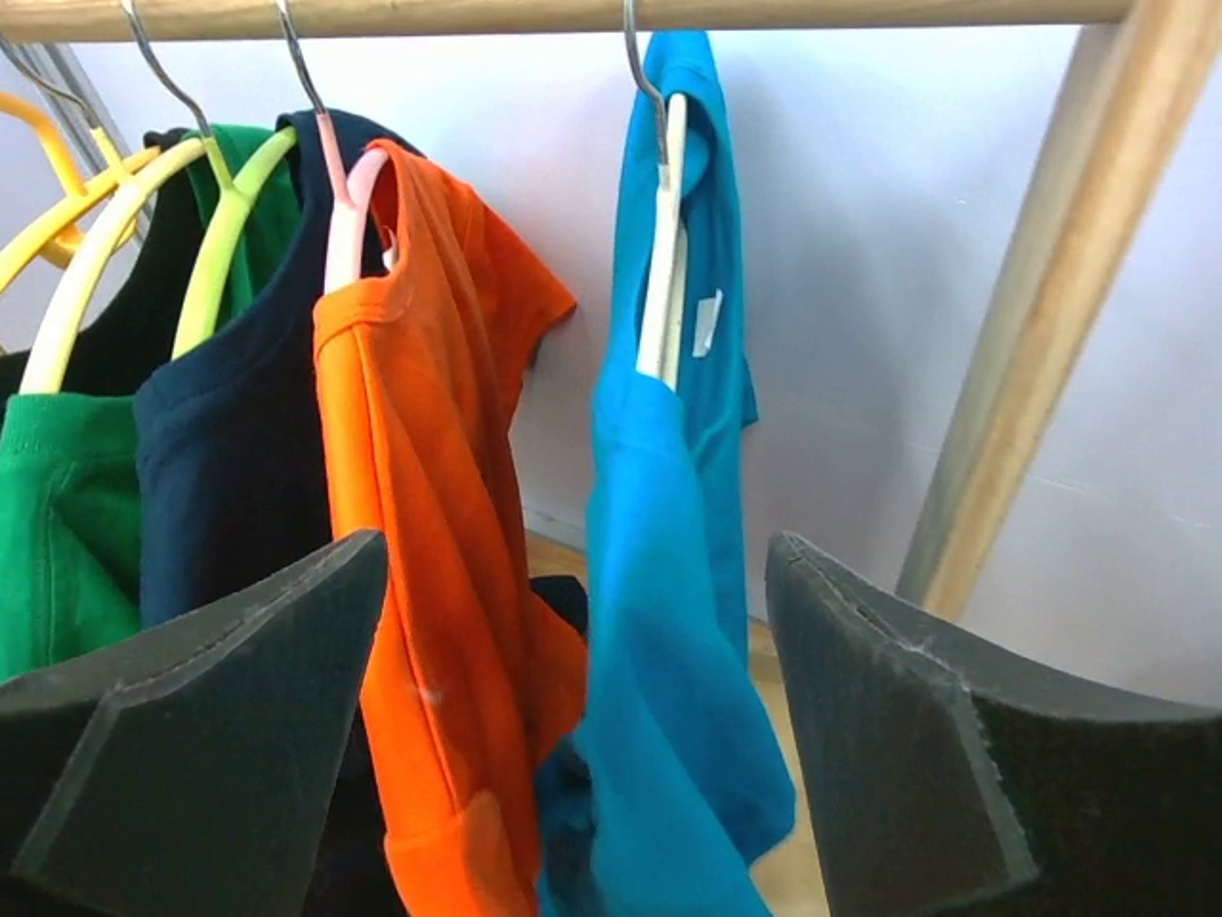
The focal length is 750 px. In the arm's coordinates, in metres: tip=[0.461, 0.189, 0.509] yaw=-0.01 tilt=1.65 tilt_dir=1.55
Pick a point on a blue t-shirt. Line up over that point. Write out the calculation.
Blue t-shirt: pixel (669, 575)
Spot straight below the gripper: (591, 646)
Error right in the picture ~ 0.020 m
Error up in the picture ~ 0.017 m
Picture right, in the arm's axes = (cos(yaw), sin(yaw)) = (cos(-0.01), sin(-0.01)) = (1.000, -0.010)
Picture up, in the arm's axes = (-sin(yaw), cos(yaw)) = (0.010, 1.000)
Move = error right * picture right + error up * picture up = 0.020 * (1.000, -0.010) + 0.017 * (0.010, 1.000) = (0.020, 0.017) m
New position = tip + move = (0.461, 0.189) + (0.020, 0.017) = (0.481, 0.206) m
Length of the move = sqrt(0.020**2 + 0.017**2) = 0.026 m
Lined up before moving (within 0.02 m)? 0.026 >= 0.02, so no
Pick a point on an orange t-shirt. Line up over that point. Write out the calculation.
Orange t-shirt: pixel (428, 535)
Spot straight below the gripper: (591, 646)
Error right in the picture ~ -0.050 m
Error up in the picture ~ 0.047 m
Picture right, in the arm's axes = (cos(yaw), sin(yaw)) = (cos(-0.01), sin(-0.01)) = (1.000, -0.010)
Picture up, in the arm's axes = (-sin(yaw), cos(yaw)) = (0.010, 1.000)
Move = error right * picture right + error up * picture up = -0.050 * (1.000, -0.010) + 0.047 * (0.010, 1.000) = (-0.050, 0.048) m
New position = tip + move = (0.461, 0.189) + (-0.050, 0.048) = (0.411, 0.237) m
Length of the move = sqrt((-0.050)**2 + 0.048**2) = 0.069 m
Lined up before moving (within 0.02 m)? 0.069 >= 0.02, so no
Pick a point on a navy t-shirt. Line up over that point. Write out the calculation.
Navy t-shirt: pixel (220, 478)
Spot straight below the gripper: (591, 646)
Error right in the picture ~ -0.113 m
Error up in the picture ~ 0.062 m
Picture right, in the arm's axes = (cos(yaw), sin(yaw)) = (cos(-0.01), sin(-0.01)) = (1.000, -0.010)
Picture up, in the arm's axes = (-sin(yaw), cos(yaw)) = (0.010, 1.000)
Move = error right * picture right + error up * picture up = -0.113 * (1.000, -0.010) + 0.062 * (0.010, 1.000) = (-0.112, 0.063) m
New position = tip + move = (0.461, 0.189) + (-0.112, 0.063) = (0.349, 0.252) m
Length of the move = sqrt((-0.112)**2 + 0.063**2) = 0.129 m
Lined up before moving (within 0.02 m)? 0.129 >= 0.02, so no
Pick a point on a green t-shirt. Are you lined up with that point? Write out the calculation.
Green t-shirt: pixel (58, 497)
Spot straight below the gripper: (591, 646)
Error right in the picture ~ -0.164 m
Error up in the picture ~ 0.058 m
Picture right, in the arm's axes = (cos(yaw), sin(yaw)) = (cos(-0.01), sin(-0.01)) = (1.000, -0.010)
Picture up, in the arm's axes = (-sin(yaw), cos(yaw)) = (0.010, 1.000)
Move = error right * picture right + error up * picture up = -0.164 * (1.000, -0.010) + 0.058 * (0.010, 1.000) = (-0.163, 0.060) m
New position = tip + move = (0.461, 0.189) + (-0.163, 0.060) = (0.298, 0.249) m
Length of the move = sqrt((-0.163)**2 + 0.060**2) = 0.174 m
Lined up (within 0.02 m)? 0.174 >= 0.02, so no
